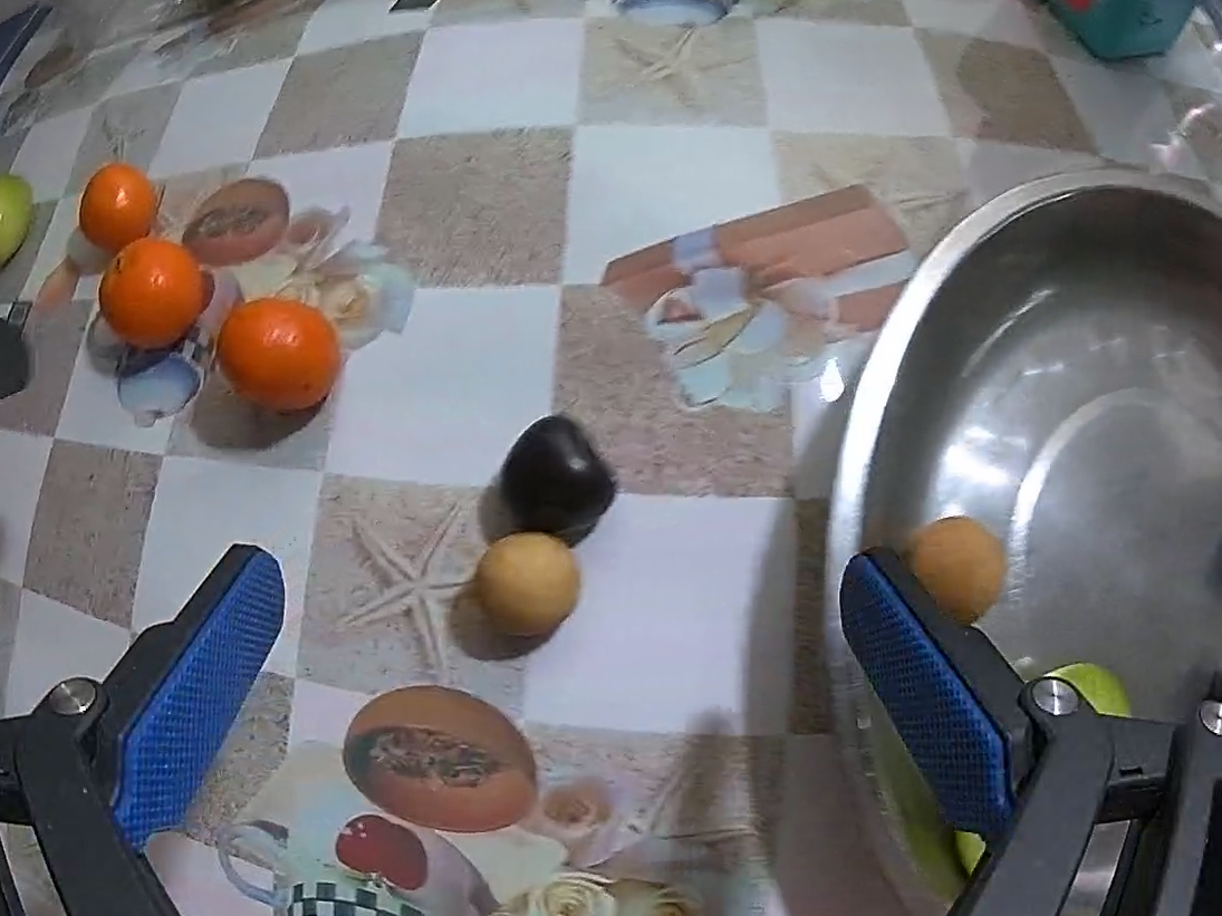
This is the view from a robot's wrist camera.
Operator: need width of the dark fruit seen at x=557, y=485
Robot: That'd be about 0.026 m.
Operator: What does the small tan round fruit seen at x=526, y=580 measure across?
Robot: Close to 0.024 m.
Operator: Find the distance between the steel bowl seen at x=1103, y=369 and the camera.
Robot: Roughly 0.161 m from the viewpoint.
